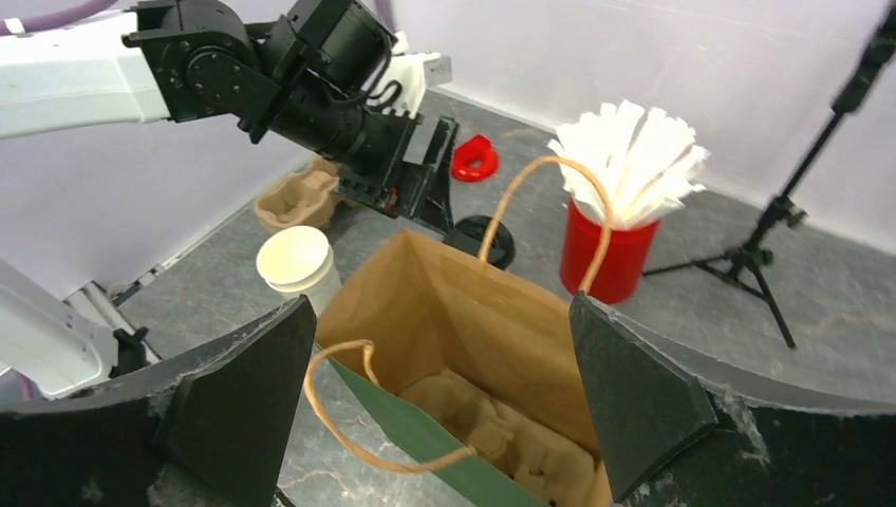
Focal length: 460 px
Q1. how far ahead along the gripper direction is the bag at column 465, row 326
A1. 14 cm

